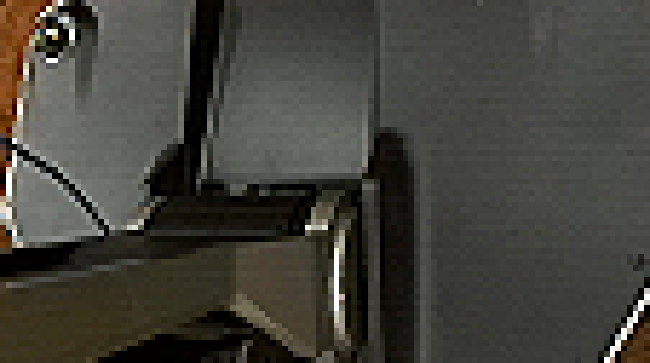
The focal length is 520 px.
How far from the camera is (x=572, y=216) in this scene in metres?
0.385

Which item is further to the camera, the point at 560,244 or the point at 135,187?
the point at 135,187

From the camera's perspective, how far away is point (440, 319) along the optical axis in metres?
0.401

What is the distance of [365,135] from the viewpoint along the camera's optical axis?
1.515 feet

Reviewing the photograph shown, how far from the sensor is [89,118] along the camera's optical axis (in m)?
0.541

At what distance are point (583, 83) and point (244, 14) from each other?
33.3 centimetres

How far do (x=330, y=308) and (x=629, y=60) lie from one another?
28.1 centimetres

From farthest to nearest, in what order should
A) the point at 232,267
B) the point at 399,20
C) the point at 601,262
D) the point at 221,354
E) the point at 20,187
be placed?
the point at 20,187
the point at 399,20
the point at 601,262
the point at 232,267
the point at 221,354

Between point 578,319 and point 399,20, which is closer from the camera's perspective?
point 578,319

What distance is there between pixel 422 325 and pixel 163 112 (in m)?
0.310

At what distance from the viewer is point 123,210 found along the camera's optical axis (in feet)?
1.672

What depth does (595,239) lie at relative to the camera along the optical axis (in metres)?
0.378

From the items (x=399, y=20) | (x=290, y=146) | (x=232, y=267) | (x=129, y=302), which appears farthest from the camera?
(x=290, y=146)

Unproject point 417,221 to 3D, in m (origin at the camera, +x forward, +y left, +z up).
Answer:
(0.413, -0.073, -0.032)

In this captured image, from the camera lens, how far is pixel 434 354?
399mm

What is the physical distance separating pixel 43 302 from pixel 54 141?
43.1cm

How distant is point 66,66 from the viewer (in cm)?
55.8

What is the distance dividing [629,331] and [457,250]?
0.126 meters

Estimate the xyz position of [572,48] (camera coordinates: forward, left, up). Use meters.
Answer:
(0.390, -0.190, 0.102)

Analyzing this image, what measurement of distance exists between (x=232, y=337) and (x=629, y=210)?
288mm

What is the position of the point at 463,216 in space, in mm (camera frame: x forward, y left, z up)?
(405, -107, -27)

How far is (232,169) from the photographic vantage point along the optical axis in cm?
50.4
